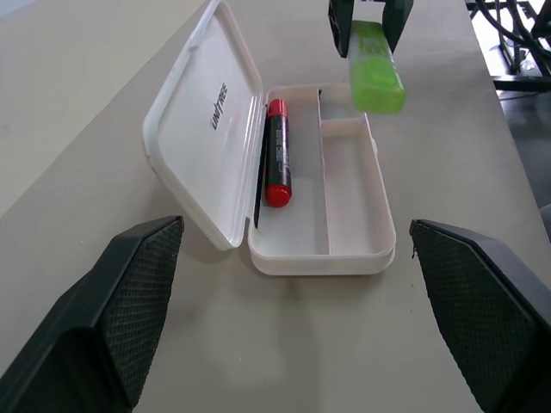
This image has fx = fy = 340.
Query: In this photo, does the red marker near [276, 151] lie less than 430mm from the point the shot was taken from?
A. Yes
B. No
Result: A.
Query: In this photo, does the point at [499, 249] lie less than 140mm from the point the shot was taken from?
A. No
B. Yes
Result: B.
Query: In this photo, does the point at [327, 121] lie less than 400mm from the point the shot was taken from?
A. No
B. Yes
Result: B.
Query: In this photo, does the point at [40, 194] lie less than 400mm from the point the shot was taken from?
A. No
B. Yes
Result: B.
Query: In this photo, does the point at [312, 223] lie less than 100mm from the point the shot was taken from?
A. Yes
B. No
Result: B.
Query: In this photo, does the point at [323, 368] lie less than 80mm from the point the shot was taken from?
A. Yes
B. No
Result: B.
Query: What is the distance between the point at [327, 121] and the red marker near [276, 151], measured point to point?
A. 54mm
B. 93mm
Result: A.
